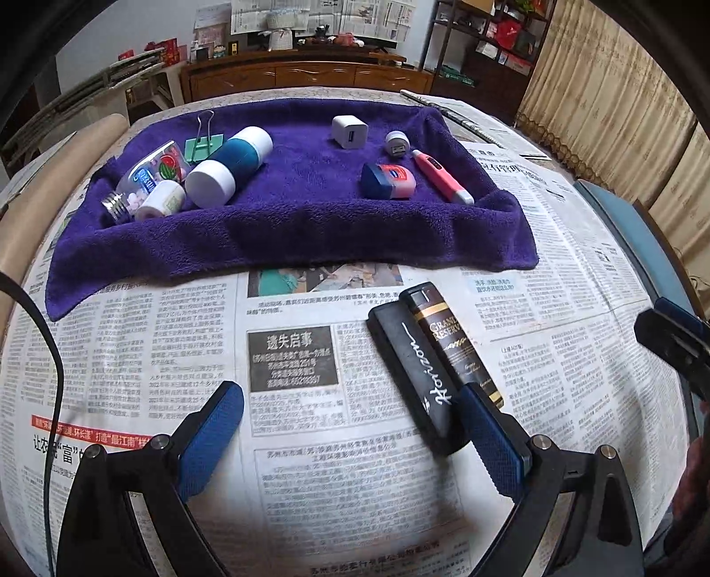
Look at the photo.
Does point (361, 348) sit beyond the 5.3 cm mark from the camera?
yep
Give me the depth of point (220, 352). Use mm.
121 mm
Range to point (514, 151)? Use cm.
31 cm
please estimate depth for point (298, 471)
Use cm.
10 cm
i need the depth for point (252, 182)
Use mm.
185 mm
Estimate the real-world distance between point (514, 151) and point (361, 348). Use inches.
16 in
